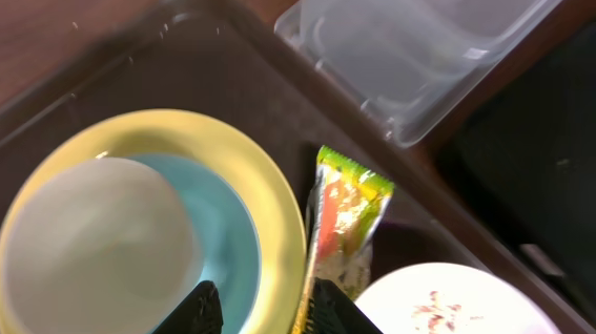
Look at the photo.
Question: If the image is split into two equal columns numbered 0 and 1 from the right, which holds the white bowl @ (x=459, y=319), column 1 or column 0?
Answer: column 0

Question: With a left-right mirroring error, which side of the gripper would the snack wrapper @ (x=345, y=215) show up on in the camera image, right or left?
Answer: left

